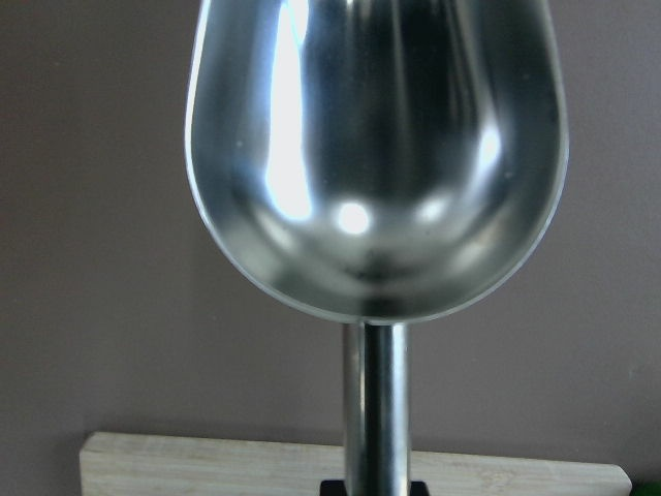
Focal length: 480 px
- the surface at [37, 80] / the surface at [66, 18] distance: 3 cm
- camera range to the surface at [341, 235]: 13 cm
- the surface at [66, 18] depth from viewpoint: 22 cm
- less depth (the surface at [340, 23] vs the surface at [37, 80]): the surface at [340, 23]
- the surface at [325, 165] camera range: 13 cm
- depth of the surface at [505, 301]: 27 cm
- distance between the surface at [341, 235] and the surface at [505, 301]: 17 cm
